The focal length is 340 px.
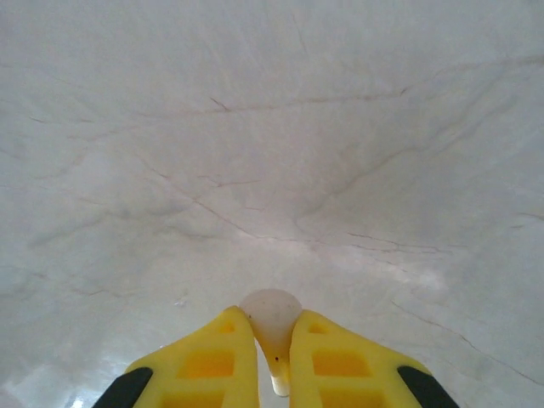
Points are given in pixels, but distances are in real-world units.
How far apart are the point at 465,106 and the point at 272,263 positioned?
0.087 m

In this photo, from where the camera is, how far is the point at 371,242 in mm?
122

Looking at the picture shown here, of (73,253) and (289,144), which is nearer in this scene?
(289,144)

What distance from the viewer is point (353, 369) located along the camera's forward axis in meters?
0.072

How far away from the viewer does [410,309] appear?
0.126 meters

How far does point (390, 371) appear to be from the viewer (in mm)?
61

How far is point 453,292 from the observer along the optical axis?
4.67 inches

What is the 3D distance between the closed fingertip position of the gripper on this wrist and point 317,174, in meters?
0.056

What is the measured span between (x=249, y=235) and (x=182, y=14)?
8.4cm

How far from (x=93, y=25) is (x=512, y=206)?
16.1cm

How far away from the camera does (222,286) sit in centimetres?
14.9

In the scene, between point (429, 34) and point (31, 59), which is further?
point (31, 59)

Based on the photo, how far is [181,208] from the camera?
142 millimetres

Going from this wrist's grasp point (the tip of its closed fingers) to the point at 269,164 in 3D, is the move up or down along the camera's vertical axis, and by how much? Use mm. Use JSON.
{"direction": "up", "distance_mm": 50}

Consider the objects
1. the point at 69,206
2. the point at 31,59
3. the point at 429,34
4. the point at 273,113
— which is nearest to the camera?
the point at 429,34

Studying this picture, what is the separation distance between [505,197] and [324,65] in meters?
0.071

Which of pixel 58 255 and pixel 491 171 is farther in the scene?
pixel 58 255

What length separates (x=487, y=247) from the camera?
11.0 centimetres

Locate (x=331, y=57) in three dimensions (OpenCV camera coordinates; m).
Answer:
(0.020, -0.047, 0.106)

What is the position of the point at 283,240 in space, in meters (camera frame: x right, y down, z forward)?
(0.006, 0.014, 0.132)

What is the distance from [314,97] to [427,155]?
0.041 m

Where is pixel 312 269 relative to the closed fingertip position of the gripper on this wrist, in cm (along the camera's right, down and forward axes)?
(1.6, -1.0, 4.0)

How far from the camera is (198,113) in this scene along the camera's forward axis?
126 mm

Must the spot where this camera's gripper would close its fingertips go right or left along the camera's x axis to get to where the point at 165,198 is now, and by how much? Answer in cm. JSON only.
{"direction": "left", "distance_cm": 4.5}

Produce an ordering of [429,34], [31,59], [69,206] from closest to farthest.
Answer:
1. [429,34]
2. [31,59]
3. [69,206]

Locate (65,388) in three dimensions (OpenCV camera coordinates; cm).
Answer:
(-13.3, 12.1, 21.7)

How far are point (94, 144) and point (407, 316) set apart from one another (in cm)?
14.7
